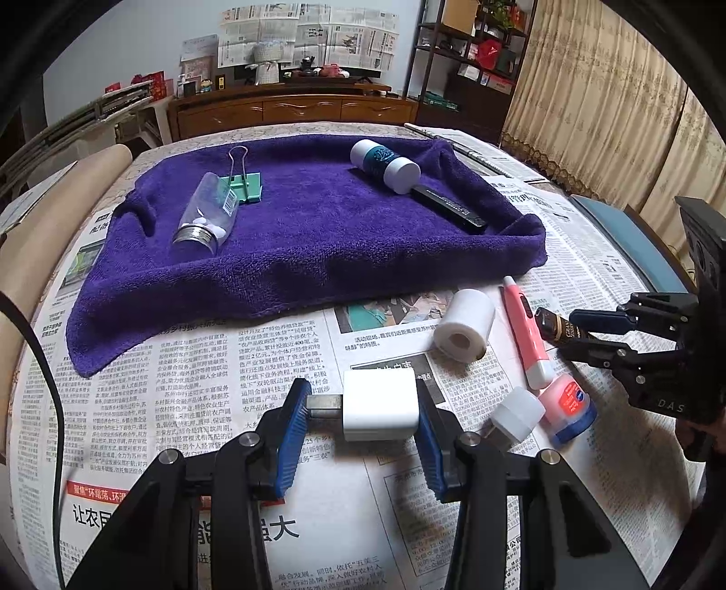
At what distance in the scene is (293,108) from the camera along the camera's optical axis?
4.946 feet

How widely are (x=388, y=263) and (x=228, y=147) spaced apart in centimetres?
23.4

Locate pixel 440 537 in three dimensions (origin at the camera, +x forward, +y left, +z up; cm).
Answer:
(9.1, -3.6, -9.8)

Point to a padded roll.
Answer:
(50, 236)

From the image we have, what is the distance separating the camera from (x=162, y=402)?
0.364ft

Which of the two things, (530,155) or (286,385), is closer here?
(286,385)

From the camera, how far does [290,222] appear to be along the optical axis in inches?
8.01

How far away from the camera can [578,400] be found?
11.8 cm

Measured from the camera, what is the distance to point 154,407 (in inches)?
4.28

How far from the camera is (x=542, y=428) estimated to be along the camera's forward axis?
0.13m

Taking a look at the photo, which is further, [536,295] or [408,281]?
[536,295]

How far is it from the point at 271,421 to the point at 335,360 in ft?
0.19

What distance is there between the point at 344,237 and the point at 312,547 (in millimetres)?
190

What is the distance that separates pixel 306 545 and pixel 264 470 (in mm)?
54

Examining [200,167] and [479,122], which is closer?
[200,167]

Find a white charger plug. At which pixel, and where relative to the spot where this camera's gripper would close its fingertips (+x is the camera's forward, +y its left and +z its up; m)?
[380,405], offset (-0.033, -0.008, 0.002)

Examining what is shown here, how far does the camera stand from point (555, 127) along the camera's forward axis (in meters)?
1.53

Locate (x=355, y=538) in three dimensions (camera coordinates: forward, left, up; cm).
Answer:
(8.9, 0.1, -9.3)

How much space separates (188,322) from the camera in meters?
0.14
